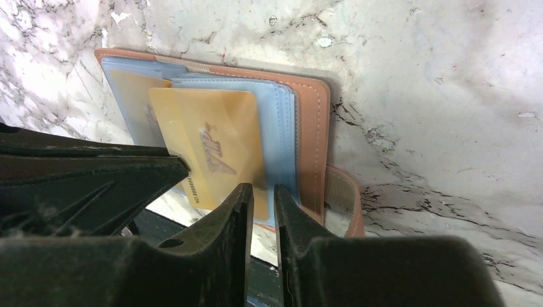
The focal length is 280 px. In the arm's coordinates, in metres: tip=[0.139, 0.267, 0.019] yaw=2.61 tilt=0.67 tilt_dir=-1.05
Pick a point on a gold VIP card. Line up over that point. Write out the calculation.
Gold VIP card: at (212, 147)
Where the gripper would land: (264, 189)
Gap right in the image ≈ -0.029 m
Gap up in the image ≈ 0.020 m
Image right, in the arm's axes = (cos(yaw), sin(yaw)) = (cos(2.61), sin(2.61)) = (-0.862, 0.507)
Image up, in the arm's axes = (-sin(yaw), cos(yaw)) = (-0.507, -0.862)
Move = gap right × image right + gap up × image up = -0.029 × (-0.862, 0.507) + 0.020 × (-0.507, -0.862) = (0.015, -0.032) m
New position = tip + move = (0.139, 0.267) + (0.015, -0.032) = (0.154, 0.235) m
Length of the move = √(0.015² + (-0.032)²) = 0.035 m
Lined up before moving (within 0.02 m)? 0.035 ≥ 0.02, so no
